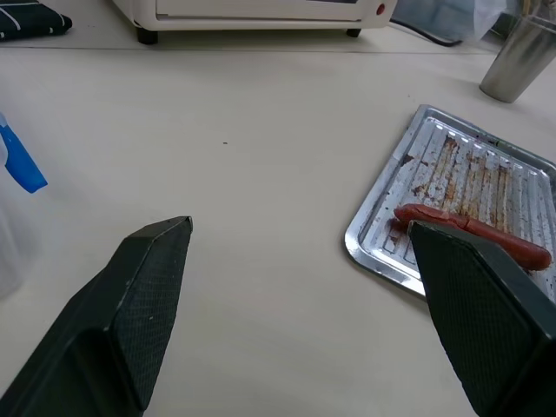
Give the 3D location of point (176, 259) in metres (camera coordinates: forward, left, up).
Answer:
(0.089, 0.024, -0.013)

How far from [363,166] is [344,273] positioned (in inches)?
4.18

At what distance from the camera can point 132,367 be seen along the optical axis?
0.062 m

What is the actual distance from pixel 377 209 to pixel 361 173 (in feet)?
0.140

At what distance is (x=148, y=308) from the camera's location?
6.9 cm

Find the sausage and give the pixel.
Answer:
(506, 243)

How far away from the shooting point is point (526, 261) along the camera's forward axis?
199 mm

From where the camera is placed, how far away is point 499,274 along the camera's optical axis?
65 mm

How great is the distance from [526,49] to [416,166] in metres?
0.262

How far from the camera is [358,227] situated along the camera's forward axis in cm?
20.7

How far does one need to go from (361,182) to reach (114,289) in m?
0.212

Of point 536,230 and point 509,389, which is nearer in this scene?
point 509,389

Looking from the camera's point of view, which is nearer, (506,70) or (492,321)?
(492,321)

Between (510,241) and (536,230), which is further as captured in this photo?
(536,230)

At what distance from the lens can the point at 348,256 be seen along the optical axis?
0.194 m

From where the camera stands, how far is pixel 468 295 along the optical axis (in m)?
0.071

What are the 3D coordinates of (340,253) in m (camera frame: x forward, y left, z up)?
(0.197, -0.040, -0.026)

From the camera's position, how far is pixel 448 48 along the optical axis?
20.60 inches
